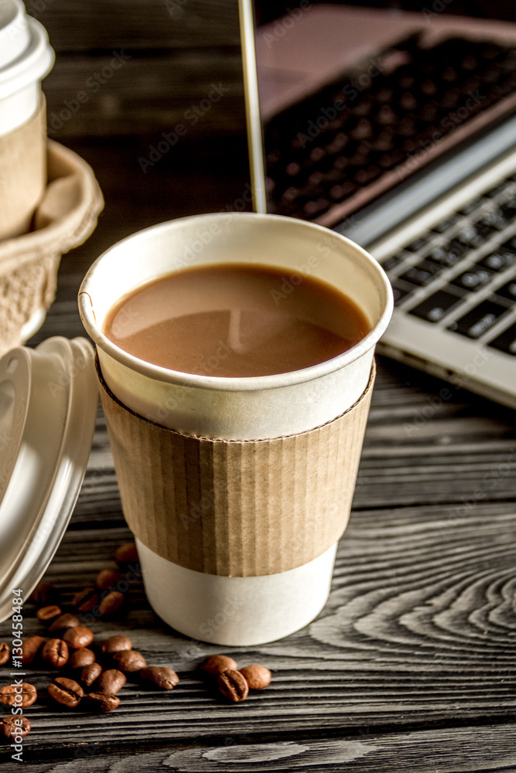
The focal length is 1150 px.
Longest side of the paper coffee cup at x=237, y=436 — how long?
Roughly 12.0 centimetres
What's the range from the camera to the laptop key at x=479, y=319?
Roughly 43.0 centimetres
